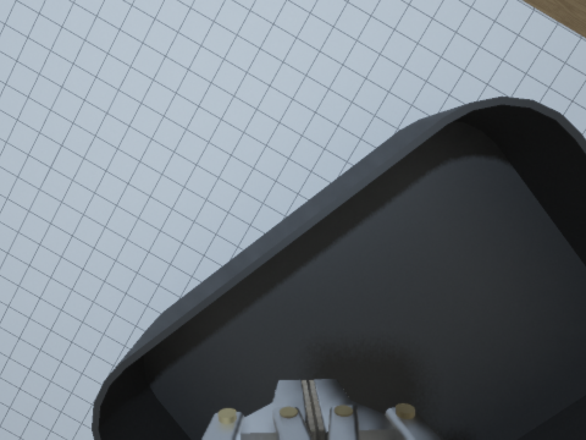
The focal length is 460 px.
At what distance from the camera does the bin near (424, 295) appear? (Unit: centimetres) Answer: Depth: 27.4 centimetres.
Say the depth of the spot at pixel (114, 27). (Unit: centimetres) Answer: About 25.4 centimetres from the camera.
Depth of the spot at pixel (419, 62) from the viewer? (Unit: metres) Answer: I'd say 0.260 metres.
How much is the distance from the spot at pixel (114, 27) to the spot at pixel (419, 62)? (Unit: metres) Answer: My estimate is 0.174 metres.
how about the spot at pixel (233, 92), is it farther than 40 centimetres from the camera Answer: nope
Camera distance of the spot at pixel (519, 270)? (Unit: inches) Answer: It's about 10.7 inches away.
